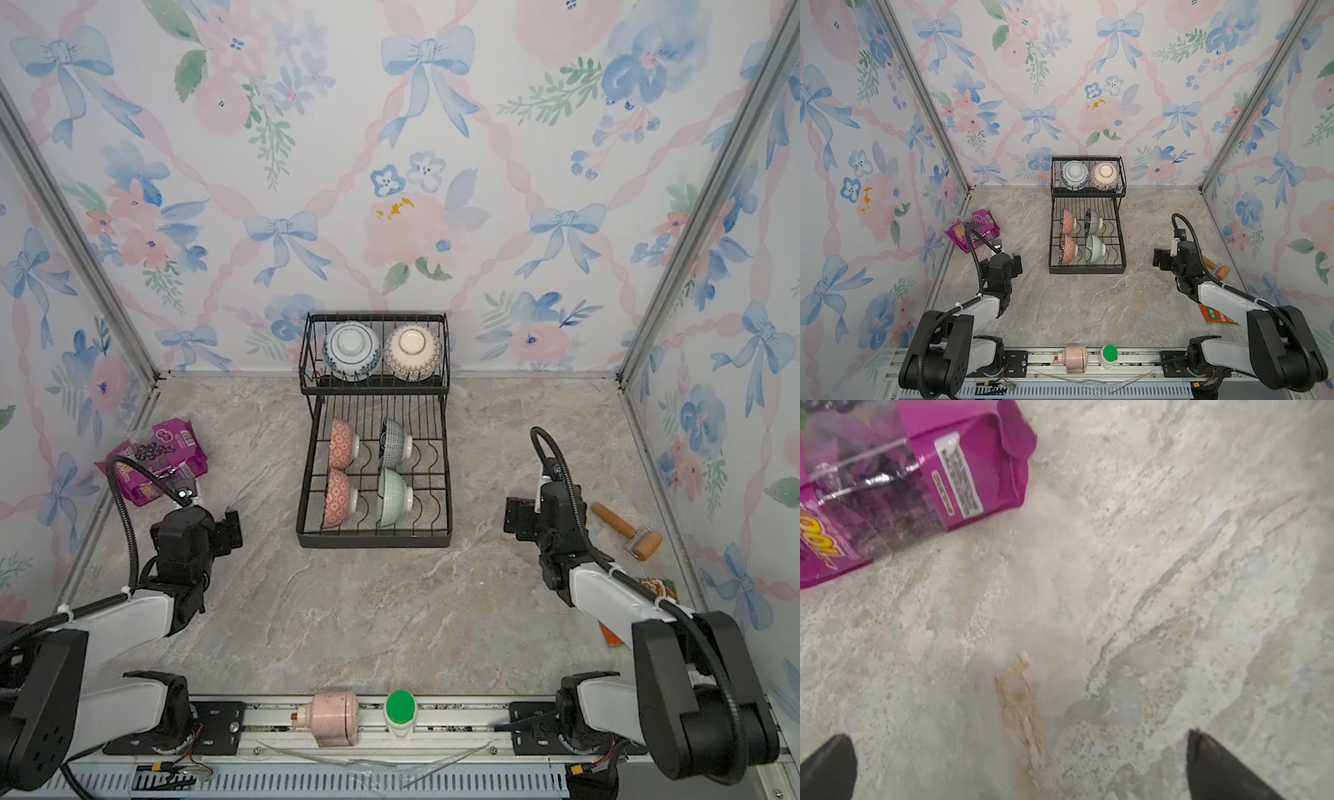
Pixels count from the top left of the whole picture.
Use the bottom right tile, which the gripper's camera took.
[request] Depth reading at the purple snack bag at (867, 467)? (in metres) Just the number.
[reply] 0.168
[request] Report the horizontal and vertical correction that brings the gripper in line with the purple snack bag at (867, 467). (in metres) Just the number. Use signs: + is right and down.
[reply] (-0.075, -0.046)
